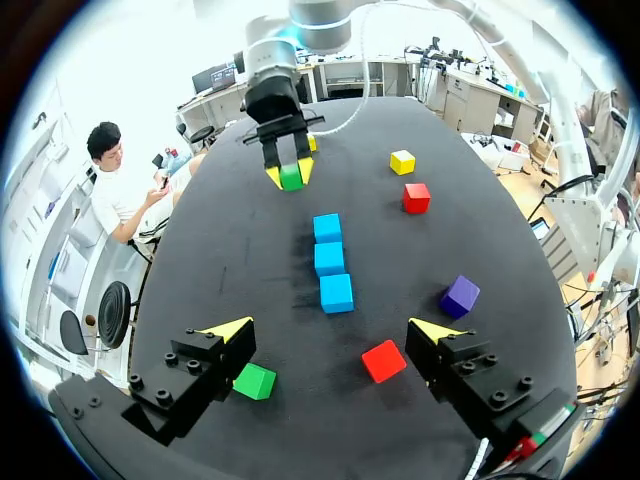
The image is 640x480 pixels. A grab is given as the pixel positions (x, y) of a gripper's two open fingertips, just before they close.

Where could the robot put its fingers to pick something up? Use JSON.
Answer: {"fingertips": [[378, 164], [423, 167]]}

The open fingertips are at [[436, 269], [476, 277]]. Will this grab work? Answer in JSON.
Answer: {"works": false, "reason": "slips"}

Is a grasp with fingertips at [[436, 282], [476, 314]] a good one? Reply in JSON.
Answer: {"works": true}

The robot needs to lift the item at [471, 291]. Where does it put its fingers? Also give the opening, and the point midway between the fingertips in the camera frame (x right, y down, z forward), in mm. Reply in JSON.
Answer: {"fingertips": [[443, 267], [467, 335]], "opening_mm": 85, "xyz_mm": [139, 62, 196]}

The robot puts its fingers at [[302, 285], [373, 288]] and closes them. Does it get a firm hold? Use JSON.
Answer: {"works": true}

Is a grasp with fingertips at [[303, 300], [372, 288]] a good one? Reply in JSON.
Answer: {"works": true}

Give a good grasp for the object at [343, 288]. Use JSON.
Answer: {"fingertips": [[313, 299], [362, 295]]}

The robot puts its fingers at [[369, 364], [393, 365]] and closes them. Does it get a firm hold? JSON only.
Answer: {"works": false, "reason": "too_narrow"}

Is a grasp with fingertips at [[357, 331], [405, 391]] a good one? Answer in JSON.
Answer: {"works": true}

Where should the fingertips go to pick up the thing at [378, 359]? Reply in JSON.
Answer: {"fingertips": [[356, 375], [404, 348]]}

